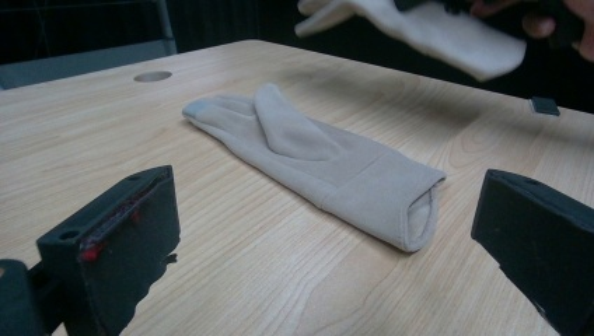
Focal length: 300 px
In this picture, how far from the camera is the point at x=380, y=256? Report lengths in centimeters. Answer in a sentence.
The point at x=380, y=256 is at a depth of 16 cm.
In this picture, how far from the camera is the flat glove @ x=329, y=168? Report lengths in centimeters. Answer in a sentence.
The flat glove @ x=329, y=168 is at a depth of 23 cm.
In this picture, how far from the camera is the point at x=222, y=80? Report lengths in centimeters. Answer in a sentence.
The point at x=222, y=80 is at a depth of 40 cm.
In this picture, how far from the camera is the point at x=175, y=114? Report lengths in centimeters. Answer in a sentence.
The point at x=175, y=114 is at a depth of 32 cm.
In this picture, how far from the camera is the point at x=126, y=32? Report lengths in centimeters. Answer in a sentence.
The point at x=126, y=32 is at a depth of 143 cm.
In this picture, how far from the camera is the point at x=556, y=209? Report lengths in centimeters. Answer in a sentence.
The point at x=556, y=209 is at a depth of 7 cm.
